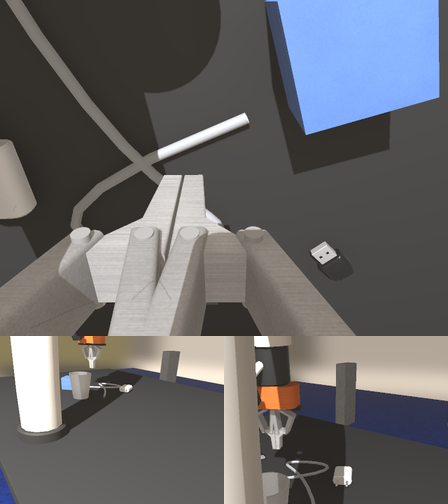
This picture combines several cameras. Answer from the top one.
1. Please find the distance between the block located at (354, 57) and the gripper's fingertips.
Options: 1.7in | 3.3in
3.3in
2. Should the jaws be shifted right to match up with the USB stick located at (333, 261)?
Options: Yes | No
Yes
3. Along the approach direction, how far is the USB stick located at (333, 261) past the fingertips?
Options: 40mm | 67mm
67mm
